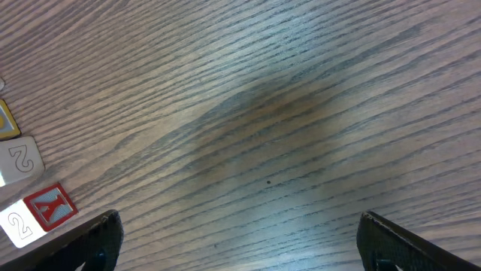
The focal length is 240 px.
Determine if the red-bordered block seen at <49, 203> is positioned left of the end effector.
Yes.

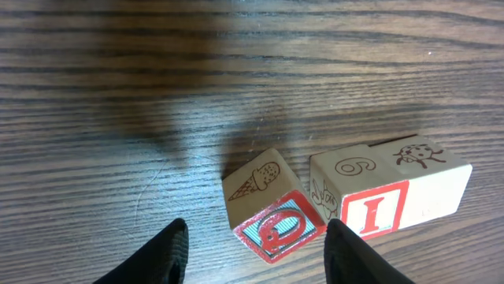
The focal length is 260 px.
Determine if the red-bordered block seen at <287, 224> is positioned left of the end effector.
No.

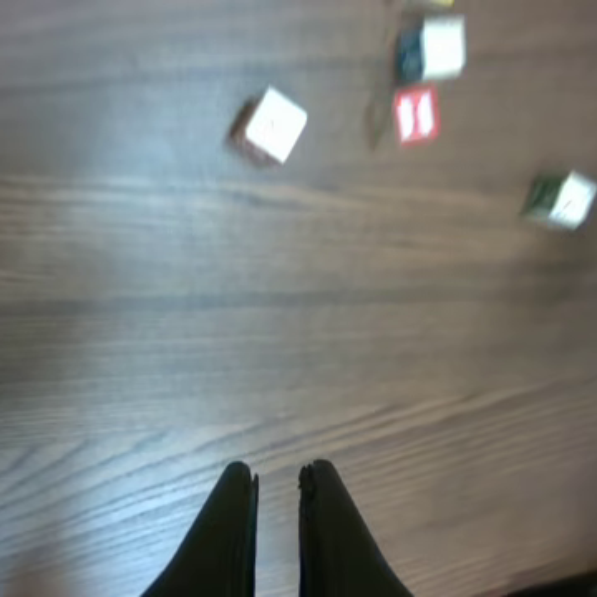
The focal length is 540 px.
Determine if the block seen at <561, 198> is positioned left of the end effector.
No.

